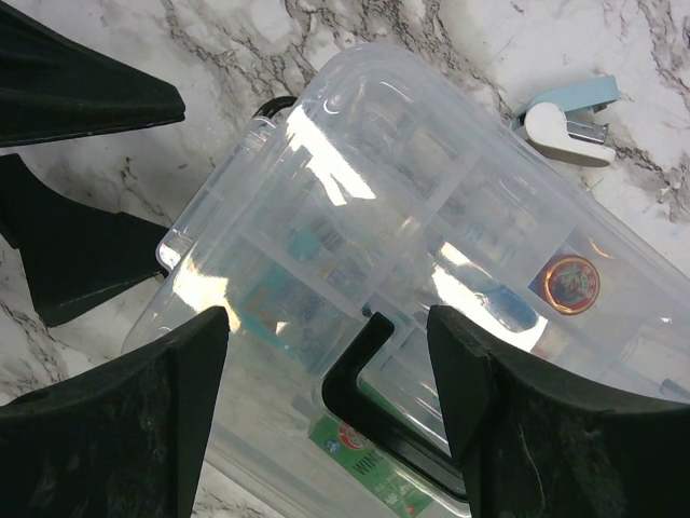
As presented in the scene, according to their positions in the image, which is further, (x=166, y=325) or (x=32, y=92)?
(x=166, y=325)

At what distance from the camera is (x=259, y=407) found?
0.536 feet

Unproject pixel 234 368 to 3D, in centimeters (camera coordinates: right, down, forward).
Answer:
(-4.3, 4.1, 16.0)

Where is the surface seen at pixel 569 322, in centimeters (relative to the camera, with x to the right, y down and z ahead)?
(8.7, 2.4, 16.5)

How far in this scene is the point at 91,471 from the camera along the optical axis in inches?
2.61

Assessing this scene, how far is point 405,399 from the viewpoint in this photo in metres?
0.162

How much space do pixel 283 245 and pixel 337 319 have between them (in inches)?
1.33

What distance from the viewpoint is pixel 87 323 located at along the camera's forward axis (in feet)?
0.931

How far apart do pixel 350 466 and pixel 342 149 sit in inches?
4.85

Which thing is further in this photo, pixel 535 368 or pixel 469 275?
pixel 469 275

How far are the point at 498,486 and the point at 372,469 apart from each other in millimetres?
95

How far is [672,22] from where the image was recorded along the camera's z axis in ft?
0.910

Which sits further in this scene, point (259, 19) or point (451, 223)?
point (259, 19)

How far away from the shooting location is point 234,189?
0.494 feet

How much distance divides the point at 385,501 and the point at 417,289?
8.8 centimetres

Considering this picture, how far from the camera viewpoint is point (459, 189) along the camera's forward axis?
15.3 centimetres

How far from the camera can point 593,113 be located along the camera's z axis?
0.280 metres

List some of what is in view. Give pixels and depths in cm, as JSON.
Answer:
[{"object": "black handle", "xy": [364, 411], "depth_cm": 15.8}]
